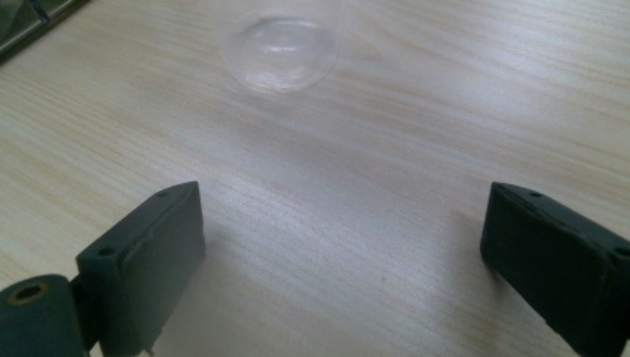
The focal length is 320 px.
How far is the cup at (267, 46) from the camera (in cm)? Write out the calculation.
Physical size ≈ 5.3 cm
Edges: (222, 46), (338, 46)
Size in pixels = 338 − 222 = 116 px
Depth = focal length × physical size / size in pixels = 320 × 5.3 / 116 = 14.6 cm
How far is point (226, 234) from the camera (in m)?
0.107
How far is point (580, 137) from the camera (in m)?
0.125
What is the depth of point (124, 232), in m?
0.063
